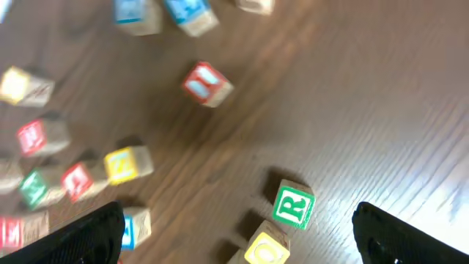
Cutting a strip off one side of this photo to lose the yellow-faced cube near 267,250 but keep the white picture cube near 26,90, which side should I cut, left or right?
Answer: right
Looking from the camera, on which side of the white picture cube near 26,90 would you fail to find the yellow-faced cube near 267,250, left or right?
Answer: left
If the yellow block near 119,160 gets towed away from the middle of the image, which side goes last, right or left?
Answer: right
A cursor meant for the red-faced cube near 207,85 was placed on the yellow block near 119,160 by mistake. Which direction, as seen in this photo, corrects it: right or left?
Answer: right
